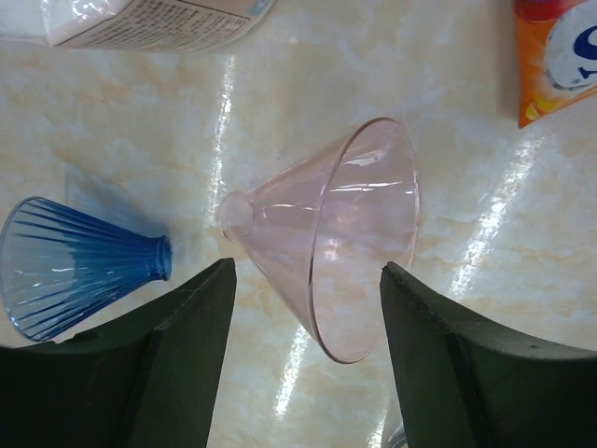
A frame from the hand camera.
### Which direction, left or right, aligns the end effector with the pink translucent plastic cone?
right

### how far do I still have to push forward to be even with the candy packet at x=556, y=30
65 mm

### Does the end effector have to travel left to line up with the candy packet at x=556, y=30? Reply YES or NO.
NO

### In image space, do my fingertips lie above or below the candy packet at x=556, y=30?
below

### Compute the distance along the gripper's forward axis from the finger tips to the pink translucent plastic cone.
68 mm

